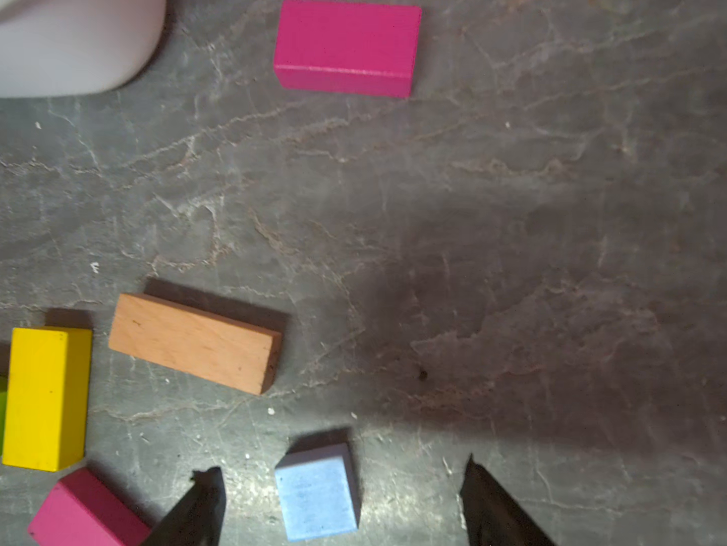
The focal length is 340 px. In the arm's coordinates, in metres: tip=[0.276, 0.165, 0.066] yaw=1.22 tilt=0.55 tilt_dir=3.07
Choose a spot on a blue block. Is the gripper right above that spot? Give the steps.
Blue block: at (314, 474)
Going straight down, the gripper lands at: (363, 428)
Offset right in the image ≈ -0.018 m
Offset up in the image ≈ -0.014 m
Image right, in the arm's axes = (cos(yaw), sin(yaw)) = (cos(1.22), sin(1.22)) = (0.344, 0.939)
Image up, in the arm's axes = (-sin(yaw), cos(yaw)) = (-0.939, 0.344)
Move = offset right * image right + offset up * image up = -0.018 * (0.344, 0.939) + (-0.014) * (-0.939, 0.344) = (0.007, -0.022) m
New position = tip + move = (0.276, 0.165) + (0.007, -0.022) = (0.283, 0.143) m
Length of the move = sqrt(0.007^2 + (-0.022)^2) = 0.023 m
Lined up (within 0.02 m)? 0.023 >= 0.02, so no
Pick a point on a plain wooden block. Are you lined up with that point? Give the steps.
Plain wooden block: at (223, 350)
Going straight down, the gripper lands at: (363, 428)
Offset right in the image ≈ -0.059 m
Offset up in the image ≈ 0.032 m
Image right, in the arm's axes = (cos(yaw), sin(yaw)) = (cos(1.22), sin(1.22)) = (0.344, 0.939)
Image up, in the arm's axes = (-sin(yaw), cos(yaw)) = (-0.939, 0.344)
Move = offset right * image right + offset up * image up = -0.059 * (0.344, 0.939) + 0.032 * (-0.939, 0.344) = (-0.050, -0.044) m
New position = tip + move = (0.276, 0.165) + (-0.050, -0.044) = (0.226, 0.121) m
Length of the move = sqrt((-0.050)^2 + (-0.044)^2) = 0.067 m
Lined up (within 0.02 m)? 0.067 >= 0.02, so no
